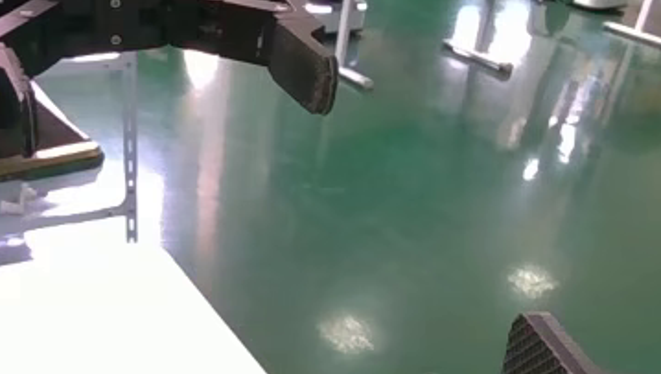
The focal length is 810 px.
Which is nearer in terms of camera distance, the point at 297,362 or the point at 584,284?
the point at 297,362

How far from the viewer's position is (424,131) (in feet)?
10.373

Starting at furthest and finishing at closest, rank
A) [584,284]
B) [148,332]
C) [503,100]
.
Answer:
[503,100], [584,284], [148,332]

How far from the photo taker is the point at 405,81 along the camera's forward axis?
3.619 meters

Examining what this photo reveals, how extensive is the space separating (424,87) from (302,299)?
5.589 ft

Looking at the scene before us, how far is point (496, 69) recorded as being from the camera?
151.92 inches

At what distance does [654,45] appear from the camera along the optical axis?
439.2 centimetres

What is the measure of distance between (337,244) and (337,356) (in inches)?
20.49

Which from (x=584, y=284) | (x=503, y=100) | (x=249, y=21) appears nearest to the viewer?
(x=249, y=21)

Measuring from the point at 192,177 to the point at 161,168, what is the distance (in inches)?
5.27

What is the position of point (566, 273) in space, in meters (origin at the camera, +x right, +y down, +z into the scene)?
(0.639, 0.249, 2.362)

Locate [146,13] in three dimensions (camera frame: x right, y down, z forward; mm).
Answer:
(-75, -69, 325)

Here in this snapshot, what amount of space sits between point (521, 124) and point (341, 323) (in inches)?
62.22

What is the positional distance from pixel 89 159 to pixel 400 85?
206.1 centimetres

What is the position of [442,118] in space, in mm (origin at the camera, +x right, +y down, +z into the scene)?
(412, -252, 3277)

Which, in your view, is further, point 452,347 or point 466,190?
point 466,190

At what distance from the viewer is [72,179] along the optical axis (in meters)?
1.748

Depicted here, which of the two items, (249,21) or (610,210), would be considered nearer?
(249,21)

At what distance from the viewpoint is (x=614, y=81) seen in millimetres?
3849

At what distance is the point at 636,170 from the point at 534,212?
1.850 feet

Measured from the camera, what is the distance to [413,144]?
3.037 metres

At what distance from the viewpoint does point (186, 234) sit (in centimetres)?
232.1

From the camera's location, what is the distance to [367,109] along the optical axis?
332.4cm
